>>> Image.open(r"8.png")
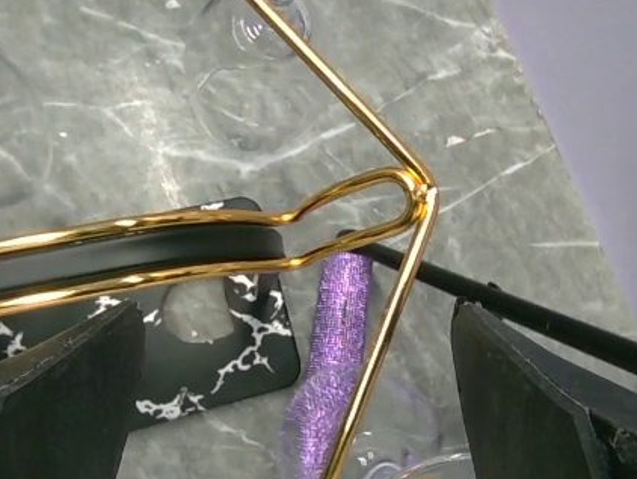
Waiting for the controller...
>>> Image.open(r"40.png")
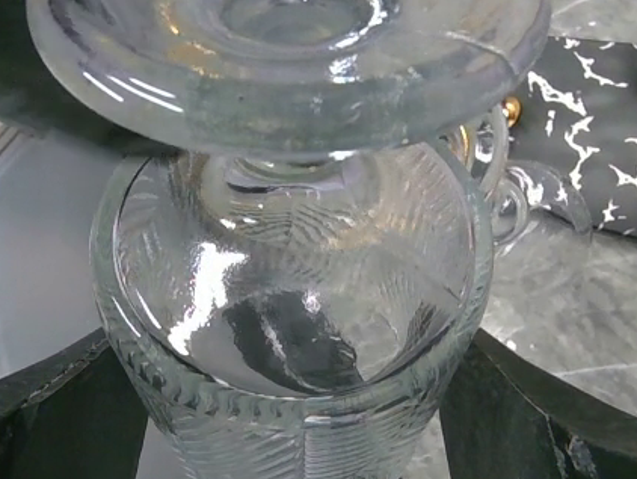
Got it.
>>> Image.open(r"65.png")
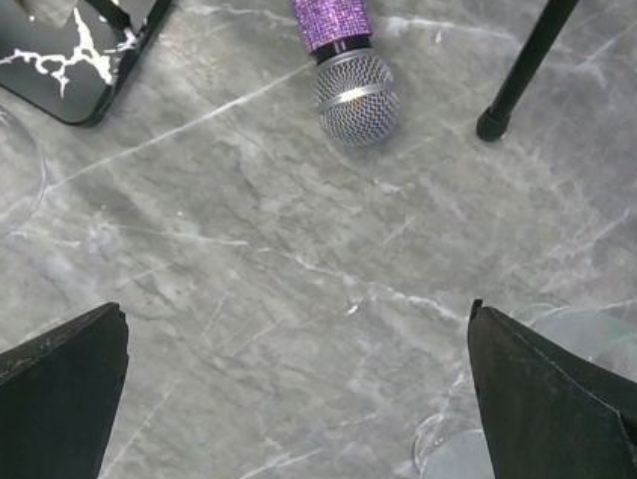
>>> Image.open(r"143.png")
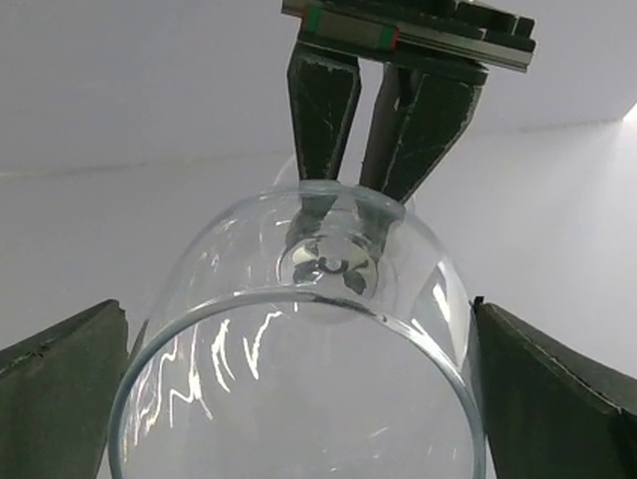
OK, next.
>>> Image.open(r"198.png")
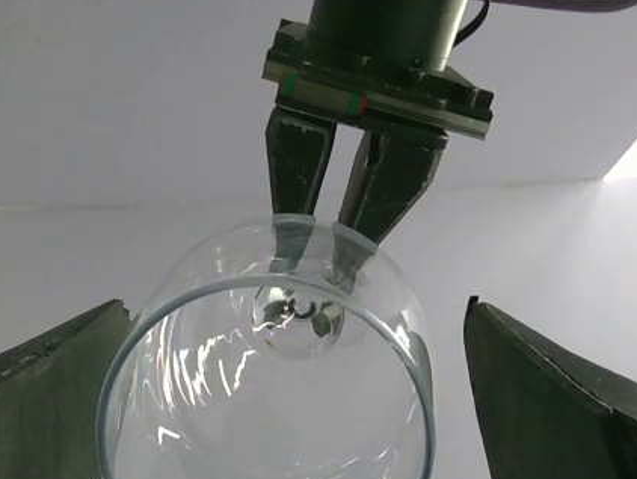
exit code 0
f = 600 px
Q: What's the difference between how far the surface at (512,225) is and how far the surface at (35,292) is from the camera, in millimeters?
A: The front-to-back separation from the surface at (35,292) back to the surface at (512,225) is 113 millimeters.
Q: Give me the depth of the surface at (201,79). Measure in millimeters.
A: The camera is separated from the surface at (201,79) by 563 millimeters.
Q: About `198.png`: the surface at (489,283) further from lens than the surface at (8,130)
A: yep
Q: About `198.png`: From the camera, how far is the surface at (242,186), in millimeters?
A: The surface at (242,186) is at a depth of 734 millimeters.
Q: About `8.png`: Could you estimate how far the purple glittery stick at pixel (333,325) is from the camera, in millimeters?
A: The purple glittery stick at pixel (333,325) lies at roughly 418 millimeters from the camera.
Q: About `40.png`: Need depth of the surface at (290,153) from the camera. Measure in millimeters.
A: The surface at (290,153) is at a depth of 74 millimeters.
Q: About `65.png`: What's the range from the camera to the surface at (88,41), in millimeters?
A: The surface at (88,41) appears at a camera distance of 349 millimeters.
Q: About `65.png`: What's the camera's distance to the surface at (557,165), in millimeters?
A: The surface at (557,165) has a depth from the camera of 404 millimeters.
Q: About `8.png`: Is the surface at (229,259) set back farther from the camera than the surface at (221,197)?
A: nope
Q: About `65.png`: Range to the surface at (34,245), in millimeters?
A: From the lens, the surface at (34,245) is about 375 millimeters away.
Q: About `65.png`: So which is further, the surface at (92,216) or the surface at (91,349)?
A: Seen from the camera, of the surface at (92,216) and the surface at (91,349) the further one is the surface at (92,216).
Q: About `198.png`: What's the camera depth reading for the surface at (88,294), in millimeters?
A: From the lens, the surface at (88,294) is about 676 millimeters away.
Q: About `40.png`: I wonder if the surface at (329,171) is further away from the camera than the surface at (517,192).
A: nope
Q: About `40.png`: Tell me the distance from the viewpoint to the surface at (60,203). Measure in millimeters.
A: The surface at (60,203) has a depth from the camera of 815 millimeters.
